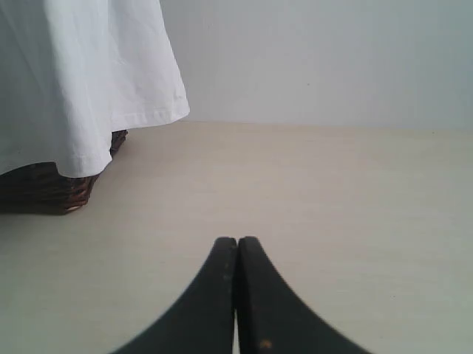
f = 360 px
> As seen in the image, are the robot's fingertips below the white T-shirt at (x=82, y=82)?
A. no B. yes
B
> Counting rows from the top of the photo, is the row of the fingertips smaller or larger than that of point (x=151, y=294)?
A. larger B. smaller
B
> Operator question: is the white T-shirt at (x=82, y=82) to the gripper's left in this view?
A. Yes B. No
A
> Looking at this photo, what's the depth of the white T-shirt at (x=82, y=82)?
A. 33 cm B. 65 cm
A
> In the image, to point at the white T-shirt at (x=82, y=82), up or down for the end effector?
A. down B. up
B
